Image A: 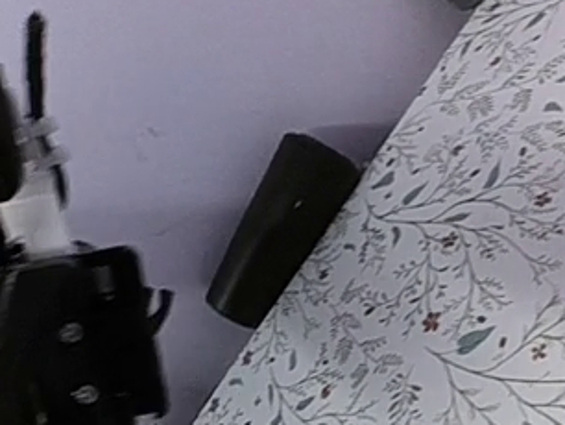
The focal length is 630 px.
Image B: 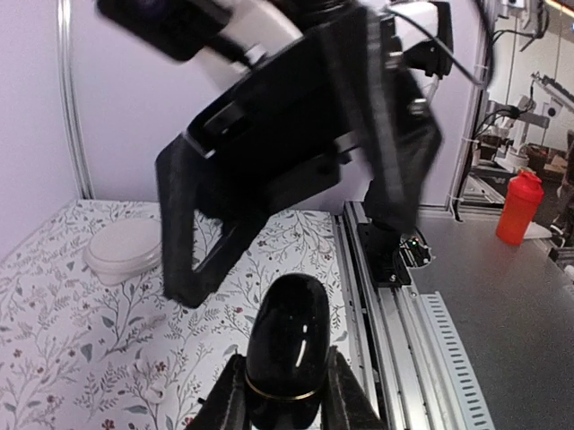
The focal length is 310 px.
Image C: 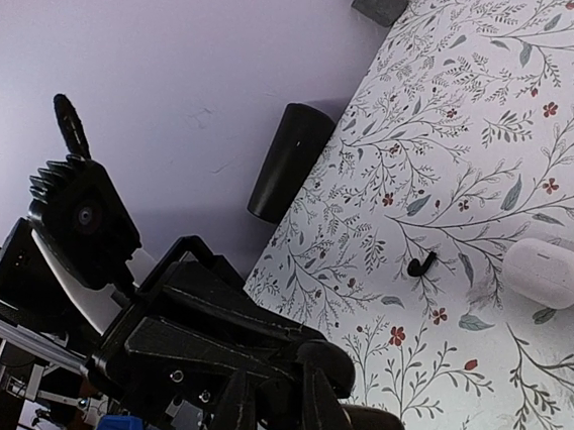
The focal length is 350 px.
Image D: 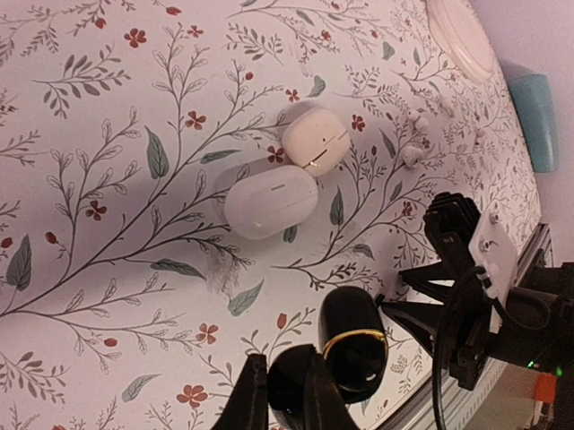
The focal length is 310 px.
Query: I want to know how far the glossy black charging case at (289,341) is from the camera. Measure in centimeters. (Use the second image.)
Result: About 7.8 cm.
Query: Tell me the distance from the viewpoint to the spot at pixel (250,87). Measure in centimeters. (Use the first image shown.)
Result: About 70.5 cm.
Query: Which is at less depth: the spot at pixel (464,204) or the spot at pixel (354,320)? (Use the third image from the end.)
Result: The spot at pixel (354,320).
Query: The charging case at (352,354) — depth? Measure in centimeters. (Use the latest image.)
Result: About 9.3 cm.
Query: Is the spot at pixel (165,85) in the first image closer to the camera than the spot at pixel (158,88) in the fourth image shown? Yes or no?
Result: No.
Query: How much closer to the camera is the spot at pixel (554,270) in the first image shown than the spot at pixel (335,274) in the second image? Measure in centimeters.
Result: 11.3 cm.
